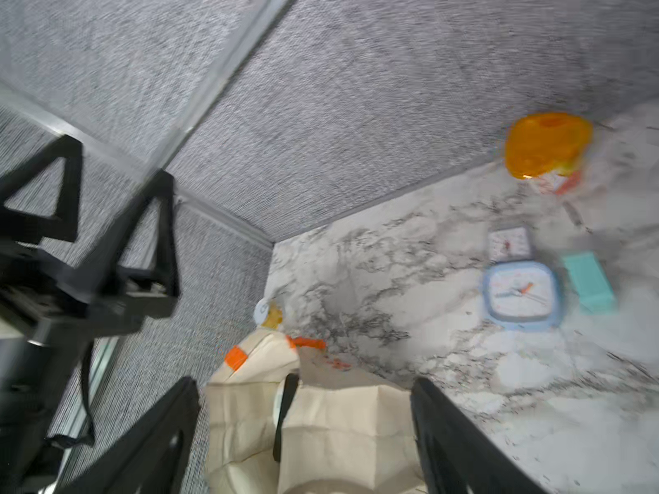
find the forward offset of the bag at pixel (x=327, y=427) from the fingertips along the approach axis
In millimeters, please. 170mm
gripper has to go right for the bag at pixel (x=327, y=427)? yes
